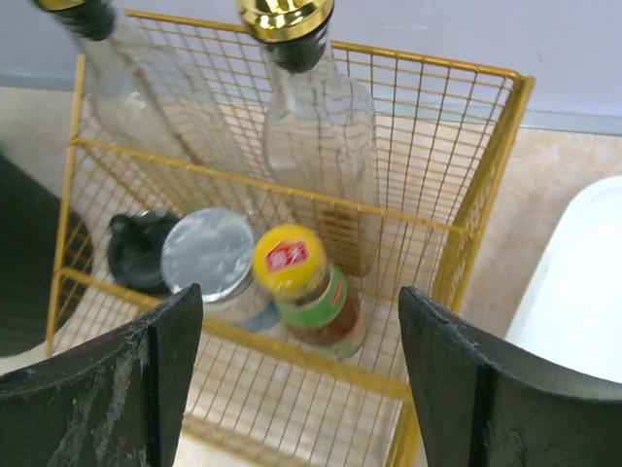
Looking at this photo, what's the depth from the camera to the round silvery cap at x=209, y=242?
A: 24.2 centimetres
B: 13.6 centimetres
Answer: A
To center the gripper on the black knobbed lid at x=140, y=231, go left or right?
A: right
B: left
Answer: B
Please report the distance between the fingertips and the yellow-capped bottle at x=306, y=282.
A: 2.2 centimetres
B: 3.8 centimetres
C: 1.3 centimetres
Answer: B
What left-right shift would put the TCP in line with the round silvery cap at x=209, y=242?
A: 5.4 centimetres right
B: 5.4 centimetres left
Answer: B
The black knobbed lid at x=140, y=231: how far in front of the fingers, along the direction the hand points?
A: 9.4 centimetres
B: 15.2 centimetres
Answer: A
